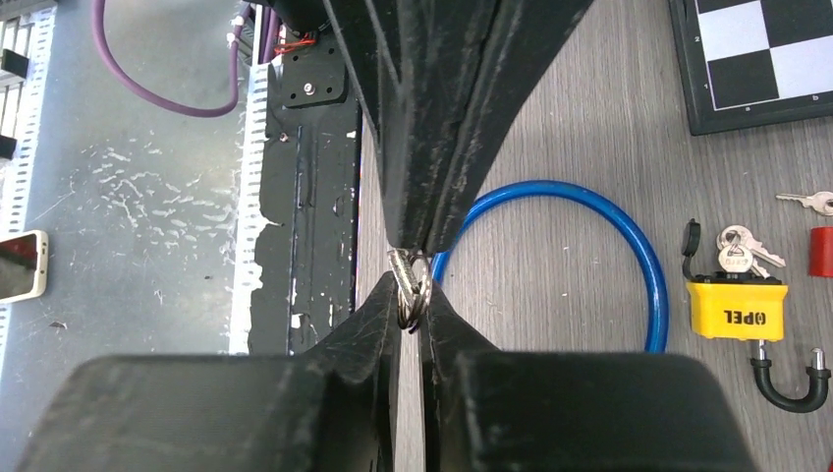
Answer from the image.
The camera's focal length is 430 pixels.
<question>Operator question: is the chessboard near (753,44) on the right of the gripper?</question>
<answer>yes</answer>
<question>How far ahead along the tool axis is the chessboard near (753,44) from the TCP in millimeters? No need to be exact.</question>
<answer>195 millimeters</answer>
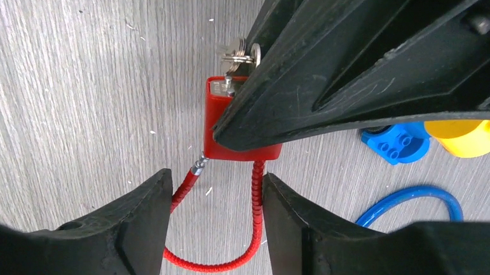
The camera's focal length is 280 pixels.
<question>Operator question: is the yellow padlock near (462,134) on the right of the gripper?</question>
<answer>yes</answer>
<question>How far ahead along the tool axis is the yellow padlock near (462,134) from the TCP in millimeters? No need to be exact.</question>
<answer>50 millimeters</answer>
